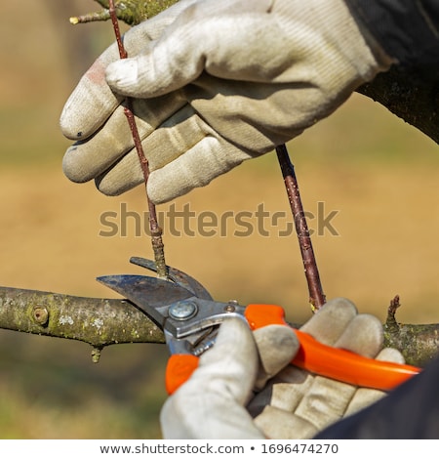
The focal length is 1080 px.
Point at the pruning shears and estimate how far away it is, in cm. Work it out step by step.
Position in the image: (206, 318)
Edges: (98, 277), (405, 380)
Size in the image = √((405 − 98)² + (380 − 277)²) = 324 px
Real size ≈ 20.1 cm
Depth = focal length × real size / size in the image = 1080 × 20.1 / 324 = 67.0 cm
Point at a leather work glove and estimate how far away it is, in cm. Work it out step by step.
Position in the image: (270, 382)
Edges: (161, 419), (381, 343)
Size in the image = √((381 − 161)² + (419 − 343)²) = 233 px
Real size ≈ 13.1 cm
Depth = focal length × real size / size in the image = 1080 × 13.1 / 233 = 60.7 cm
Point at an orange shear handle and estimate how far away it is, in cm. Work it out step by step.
Position in the image: (333, 355)
Edges: (245, 314), (397, 385)
Size in the image = √((397 − 245)² + (385 − 314)²) = 168 px
Real size ≈ 9.7 cm
Depth = focal length × real size / size in the image = 1080 × 9.7 / 168 = 62.4 cm
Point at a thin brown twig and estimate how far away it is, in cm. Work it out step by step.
Position in the image: (301, 229)
Edges: (282, 145), (319, 307)
Size in the image = √((319 − 282)² + (307 − 145)²) = 166 px
Real size ≈ 11.3 cm
Depth = focal length × real size / size in the image = 1080 × 11.3 / 166 = 73.5 cm
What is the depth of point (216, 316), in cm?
67.6
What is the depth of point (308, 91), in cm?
67.8
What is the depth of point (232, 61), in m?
0.67
